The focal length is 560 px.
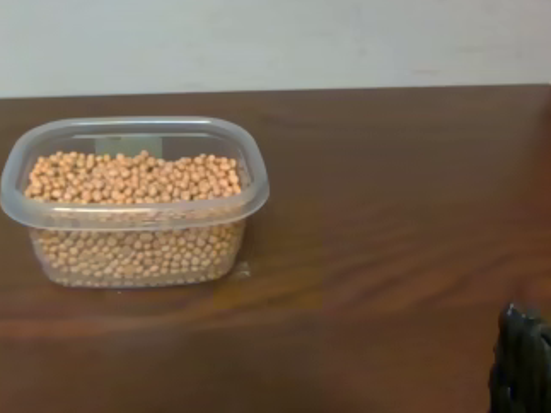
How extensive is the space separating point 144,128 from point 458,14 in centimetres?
43.6

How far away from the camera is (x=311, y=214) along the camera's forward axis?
0.433 meters

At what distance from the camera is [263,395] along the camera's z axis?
0.958 ft

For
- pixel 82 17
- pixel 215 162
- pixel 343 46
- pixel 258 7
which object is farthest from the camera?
pixel 343 46

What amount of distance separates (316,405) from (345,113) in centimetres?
37.0

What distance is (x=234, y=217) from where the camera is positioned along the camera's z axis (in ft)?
1.015

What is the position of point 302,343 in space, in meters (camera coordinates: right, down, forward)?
(0.014, 0.078, 0.324)

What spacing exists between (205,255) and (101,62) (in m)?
0.327

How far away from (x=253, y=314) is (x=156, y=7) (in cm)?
35.8

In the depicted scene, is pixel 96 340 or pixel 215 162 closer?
pixel 96 340

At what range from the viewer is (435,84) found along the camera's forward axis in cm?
69.4

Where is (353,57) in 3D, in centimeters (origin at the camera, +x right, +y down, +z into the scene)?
(8.9, -17.2, 64.3)

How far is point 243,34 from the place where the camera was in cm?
59.1

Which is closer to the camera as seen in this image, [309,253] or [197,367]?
[197,367]

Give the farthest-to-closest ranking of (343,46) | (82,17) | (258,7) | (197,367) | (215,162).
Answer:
(343,46), (258,7), (82,17), (215,162), (197,367)

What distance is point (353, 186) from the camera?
47.3cm

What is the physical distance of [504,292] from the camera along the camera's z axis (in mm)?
378

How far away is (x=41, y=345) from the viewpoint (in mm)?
301

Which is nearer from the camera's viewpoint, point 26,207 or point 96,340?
point 26,207

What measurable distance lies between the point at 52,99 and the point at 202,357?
38.1 cm

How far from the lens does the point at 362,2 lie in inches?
24.00

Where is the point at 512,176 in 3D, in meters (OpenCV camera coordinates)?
(0.206, -0.027, 0.512)

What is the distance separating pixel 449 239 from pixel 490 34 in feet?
1.199
